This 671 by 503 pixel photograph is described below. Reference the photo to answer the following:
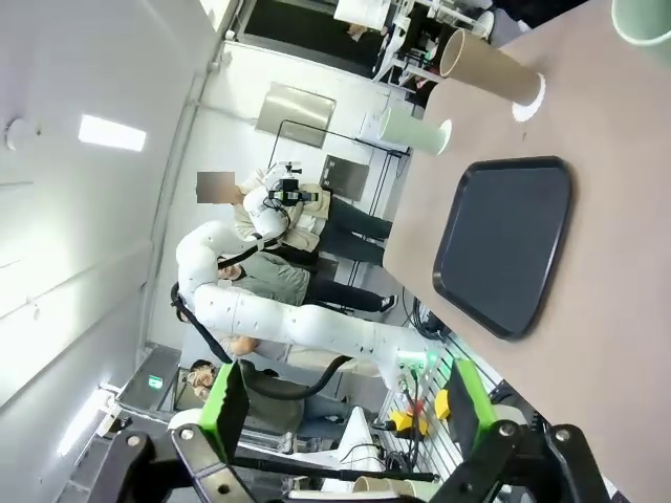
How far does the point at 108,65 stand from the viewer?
95.82 inches

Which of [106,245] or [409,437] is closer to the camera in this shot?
[409,437]

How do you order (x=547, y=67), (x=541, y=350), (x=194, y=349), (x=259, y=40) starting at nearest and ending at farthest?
1. (x=541, y=350)
2. (x=547, y=67)
3. (x=259, y=40)
4. (x=194, y=349)

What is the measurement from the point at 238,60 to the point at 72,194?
2.582m

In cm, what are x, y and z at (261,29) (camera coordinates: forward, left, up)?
(398.9, 91.9, 282.6)

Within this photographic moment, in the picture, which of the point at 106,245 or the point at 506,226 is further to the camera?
the point at 106,245

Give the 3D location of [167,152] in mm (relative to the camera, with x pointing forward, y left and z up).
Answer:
(3923, 1932, 1242)

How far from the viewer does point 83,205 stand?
2748 mm

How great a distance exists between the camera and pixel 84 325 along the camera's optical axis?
10.065 feet

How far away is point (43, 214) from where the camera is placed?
2265mm

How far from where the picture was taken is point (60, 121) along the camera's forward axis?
215.4 cm

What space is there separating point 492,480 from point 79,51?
320.8 cm

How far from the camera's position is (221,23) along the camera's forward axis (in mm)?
3888

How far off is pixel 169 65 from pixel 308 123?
1.740 meters

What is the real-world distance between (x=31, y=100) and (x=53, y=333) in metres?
1.939

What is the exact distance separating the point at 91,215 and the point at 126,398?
2.180 meters

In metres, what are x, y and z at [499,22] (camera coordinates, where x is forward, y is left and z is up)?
(2.438, -1.307, 1.922)

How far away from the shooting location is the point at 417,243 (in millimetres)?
931

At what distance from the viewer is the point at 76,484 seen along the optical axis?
2.868m

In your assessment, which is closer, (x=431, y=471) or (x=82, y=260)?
(x=431, y=471)

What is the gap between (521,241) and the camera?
514 mm

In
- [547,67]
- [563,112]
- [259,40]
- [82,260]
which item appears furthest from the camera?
[259,40]

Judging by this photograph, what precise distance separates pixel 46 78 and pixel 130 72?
1021mm
